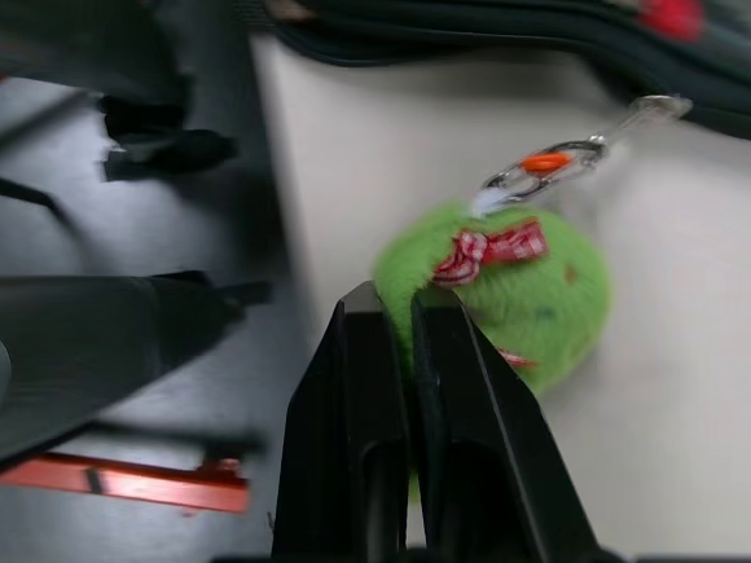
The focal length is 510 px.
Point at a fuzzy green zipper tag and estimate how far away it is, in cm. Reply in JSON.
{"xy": [503, 286], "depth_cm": 9.5}
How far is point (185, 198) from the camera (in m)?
0.811
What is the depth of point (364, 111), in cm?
13.8
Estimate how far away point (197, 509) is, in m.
0.772
